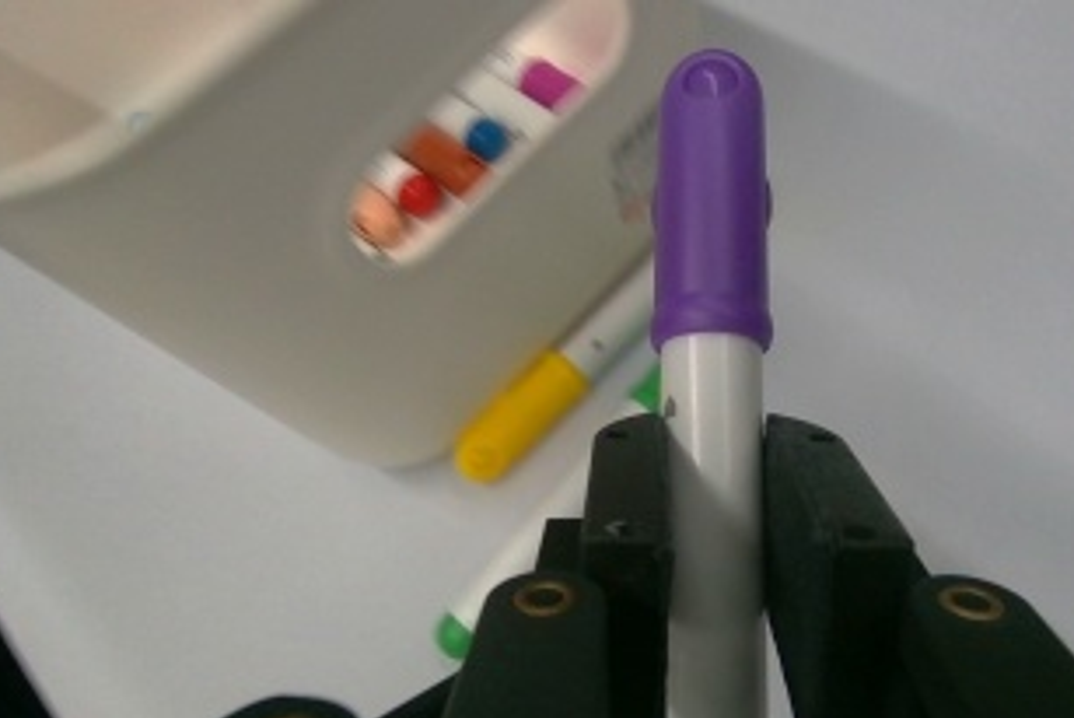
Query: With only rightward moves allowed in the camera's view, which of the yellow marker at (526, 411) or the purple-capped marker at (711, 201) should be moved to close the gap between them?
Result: the yellow marker
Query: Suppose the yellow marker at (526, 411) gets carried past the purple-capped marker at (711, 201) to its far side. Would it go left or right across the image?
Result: right
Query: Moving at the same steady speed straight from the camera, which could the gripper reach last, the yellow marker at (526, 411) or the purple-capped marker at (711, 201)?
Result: the yellow marker
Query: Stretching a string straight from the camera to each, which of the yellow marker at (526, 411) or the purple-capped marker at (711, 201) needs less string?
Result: the purple-capped marker
